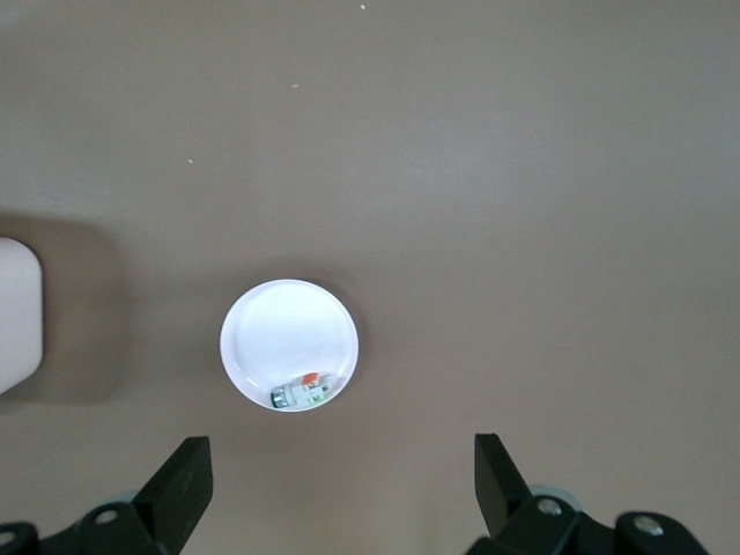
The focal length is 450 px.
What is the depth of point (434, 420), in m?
0.639
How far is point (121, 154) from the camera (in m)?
0.574
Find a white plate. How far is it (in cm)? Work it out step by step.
Position in the image: (286, 330)
Opposite edges: (220, 345), (357, 345)
Size in the image = 357 - 220 = 137 px
Physical size ~ 18.3 cm
Distance = focal length * physical size / size in the image = 450 * 18.3 / 137 = 60.1 cm
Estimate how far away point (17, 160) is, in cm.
57.2
